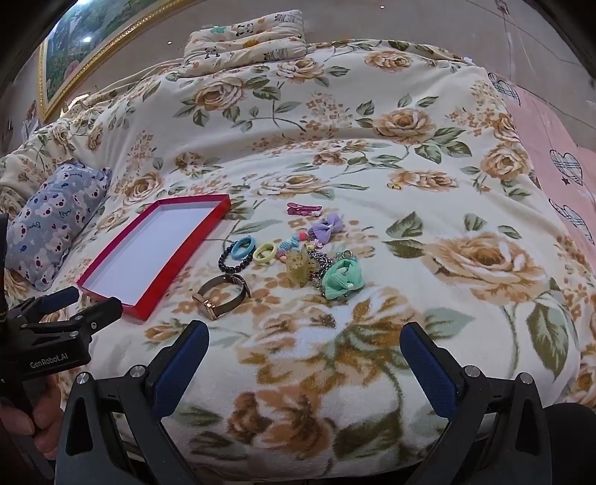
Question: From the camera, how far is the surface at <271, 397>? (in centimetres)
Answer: Close to 14.9 cm.

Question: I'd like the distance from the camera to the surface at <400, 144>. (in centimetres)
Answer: The camera is 56.1 cm from the surface at <400, 144>.

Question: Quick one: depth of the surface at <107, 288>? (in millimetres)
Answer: 280 mm, roughly.

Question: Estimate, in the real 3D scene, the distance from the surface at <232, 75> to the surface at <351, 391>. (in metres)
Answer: Around 0.819 m.

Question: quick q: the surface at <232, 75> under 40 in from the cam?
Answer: yes

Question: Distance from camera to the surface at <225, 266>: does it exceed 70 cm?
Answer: no

